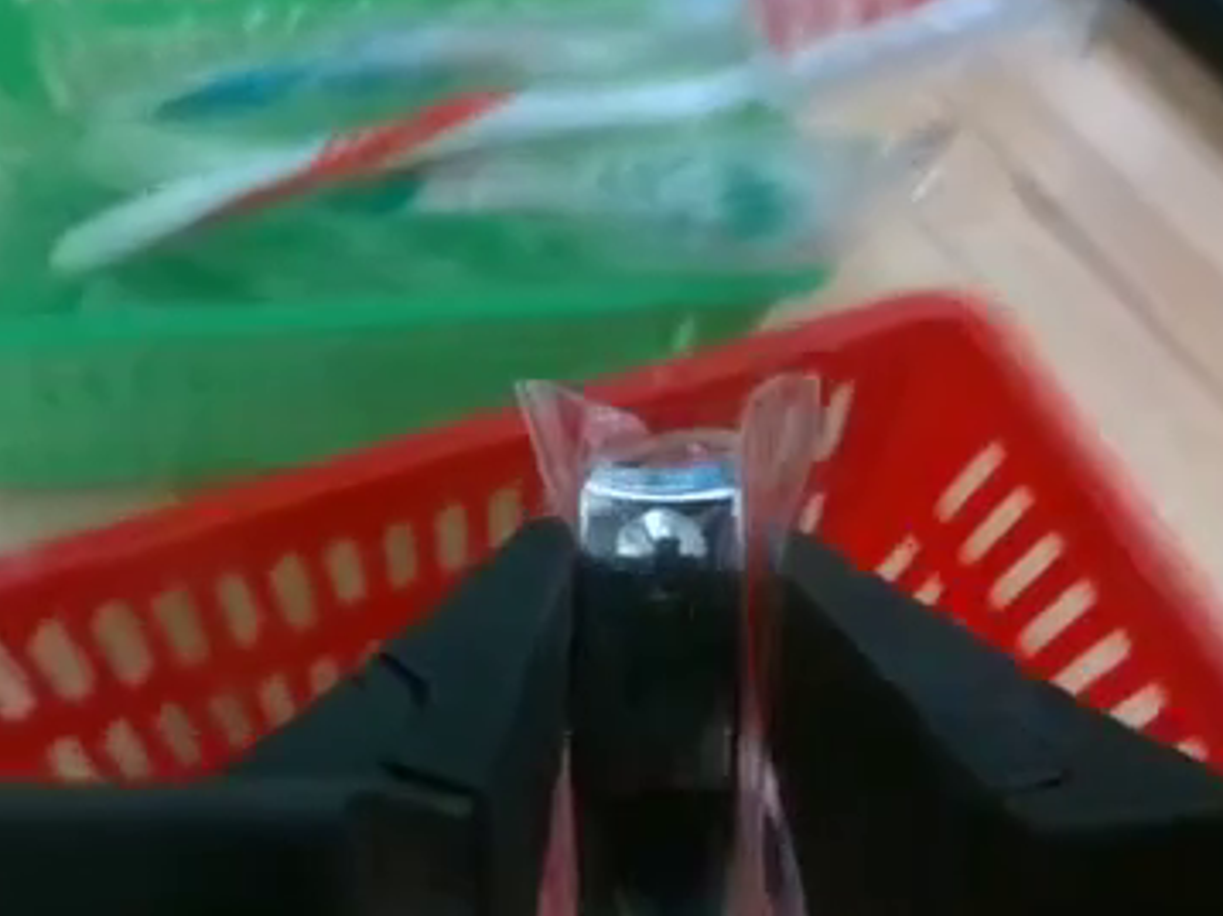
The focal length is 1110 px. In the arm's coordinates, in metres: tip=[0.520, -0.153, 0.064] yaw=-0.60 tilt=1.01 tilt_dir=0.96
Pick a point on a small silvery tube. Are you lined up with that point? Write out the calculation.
Small silvery tube: pixel (661, 531)
Where the gripper would land if lowered vertically: (680, 560)
Gap right in the image ≈ -0.003 m
Gap up in the image ≈ -0.004 m
Image right, in the arm's axes = (cos(yaw), sin(yaw)) = (cos(-0.60), sin(-0.60)) = (0.825, -0.565)
Image up, in the arm's axes = (-sin(yaw), cos(yaw)) = (0.565, 0.825)
Move = gap right × image right + gap up × image up = -0.003 × (0.825, -0.565) + (-0.004) × (0.565, 0.825) = (-0.005, -0.002) m
Goal = tip + move = (0.520, -0.153) + (-0.005, -0.002) = (0.515, -0.155) m
Length of the move = √((-0.005)² + (-0.002)²) = 0.005 m
Lined up (within 0.02 m)? 0.005 < 0.02, so yes
